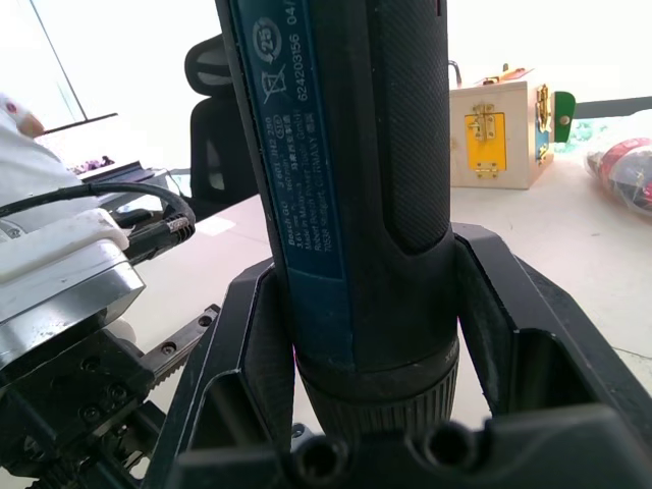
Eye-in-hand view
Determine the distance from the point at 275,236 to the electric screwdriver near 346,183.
~0.7in

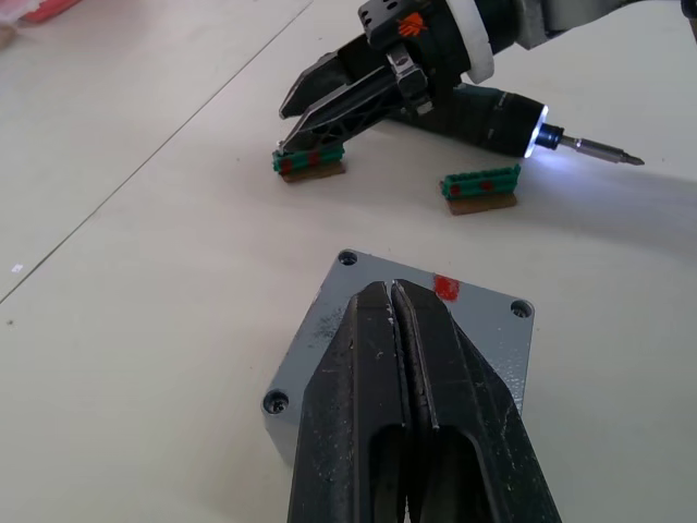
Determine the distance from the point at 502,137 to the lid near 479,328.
~6.8in

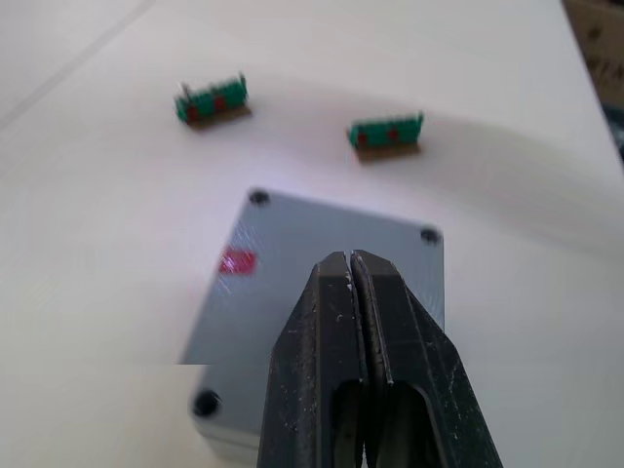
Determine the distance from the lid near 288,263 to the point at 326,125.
~6.3in

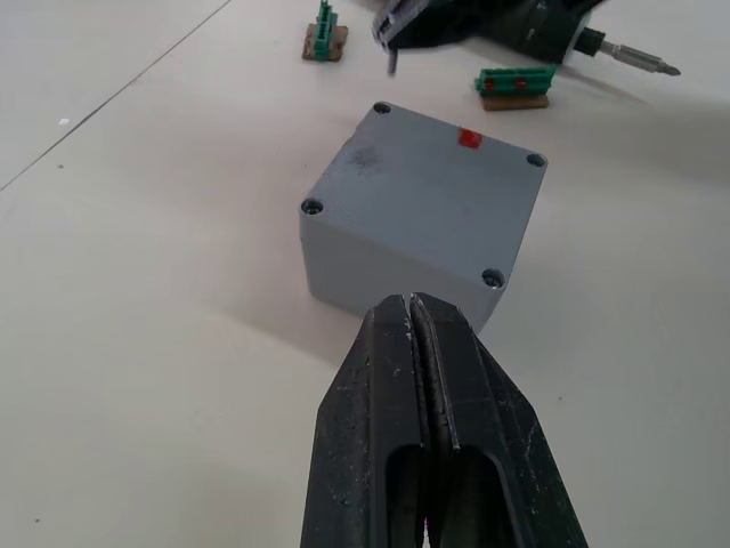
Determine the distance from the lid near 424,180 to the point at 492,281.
~1.8in

